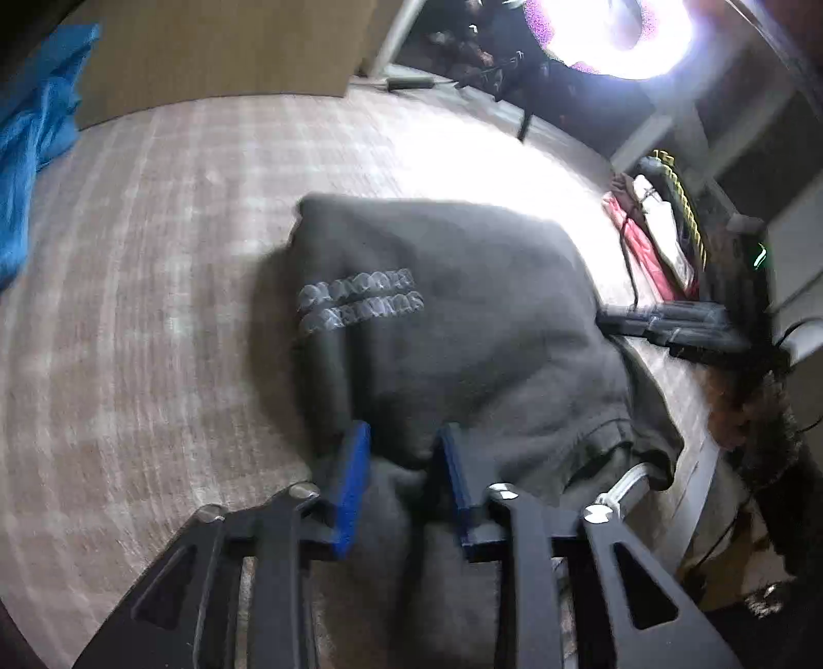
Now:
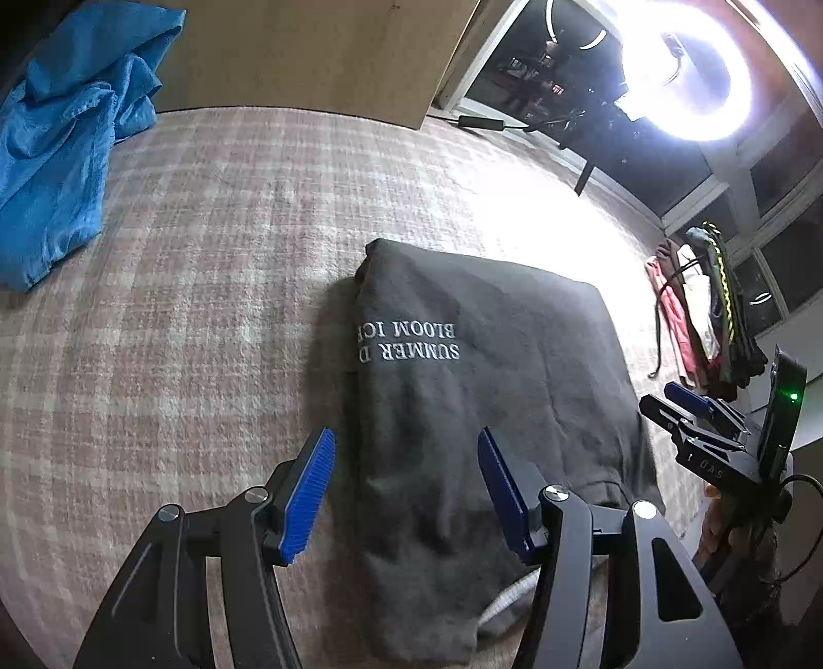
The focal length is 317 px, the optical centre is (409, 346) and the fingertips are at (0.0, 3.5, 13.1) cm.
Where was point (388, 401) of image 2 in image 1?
[343, 373]
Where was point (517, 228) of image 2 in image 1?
[462, 172]
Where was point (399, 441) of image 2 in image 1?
[363, 415]
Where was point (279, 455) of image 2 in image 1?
[230, 460]
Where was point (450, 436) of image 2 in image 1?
[425, 400]
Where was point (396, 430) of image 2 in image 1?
[356, 404]
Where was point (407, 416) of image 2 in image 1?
[368, 386]
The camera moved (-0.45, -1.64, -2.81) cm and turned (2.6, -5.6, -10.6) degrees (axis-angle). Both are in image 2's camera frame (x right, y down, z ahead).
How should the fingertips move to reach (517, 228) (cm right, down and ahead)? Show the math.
In image 1: (462, 172)
Lens distortion: too large to triangulate
Depth ≈ 31.0 cm
Right of the camera ≈ 11.6 cm
Down from the camera ≈ -12.8 cm
Offset = (right, down, depth) - fingertips = (11.6, -12.8, 31.0) - (0.0, 3.5, 13.1) = (11.6, -16.3, 17.9) cm
Would closing now pinch that exact spot? no
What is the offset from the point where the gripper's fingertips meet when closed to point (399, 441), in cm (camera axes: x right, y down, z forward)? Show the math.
In image 1: (363, 415)
Lens distortion: too large to triangulate
Depth ≈ 14.3 cm
Right of the camera = (x - centre x) × depth / focal length = (399 - 409) × 14.3 / 317 = -0.5 cm
Down from the camera = (y - centre y) × depth / focal length = (441 - 346) × 14.3 / 317 = 4.3 cm
Offset = (right, down, depth) - fingertips = (-0.5, 4.3, 14.3) - (0.0, 3.5, 13.1) = (-0.5, 0.8, 1.2) cm
Would closing now pinch that exact spot? maybe
